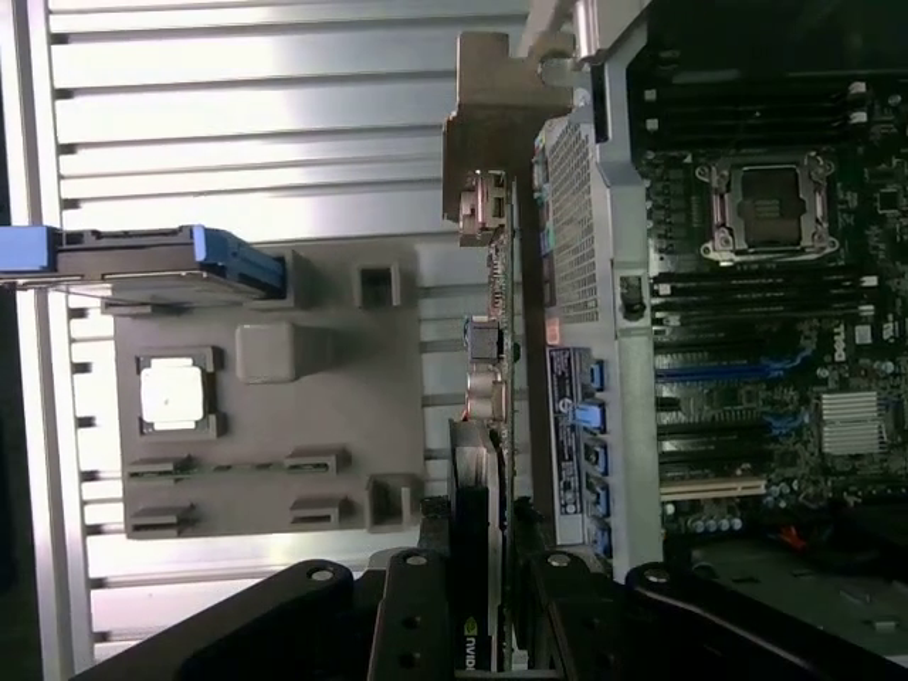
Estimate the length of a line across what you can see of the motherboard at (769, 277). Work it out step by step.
Physical size ≈ 31.1 cm
Endpoints: (768, 83), (772, 517)
Size in the image = √((772 − 768)² + (517 − 83)²) = 434 px
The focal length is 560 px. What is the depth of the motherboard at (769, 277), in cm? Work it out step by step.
Depth = focal length × physical size ÷ size in the image = 560 × 31.1 ÷ 434 = 40.1 cm
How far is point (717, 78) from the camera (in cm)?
39.2
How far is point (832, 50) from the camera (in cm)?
36.0
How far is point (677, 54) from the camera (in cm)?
35.5
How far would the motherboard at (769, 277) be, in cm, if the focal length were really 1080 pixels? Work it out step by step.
Depth = focal length × physical size ÷ size in the image = 1080 × 31.1 ÷ 434 = 77.4 cm
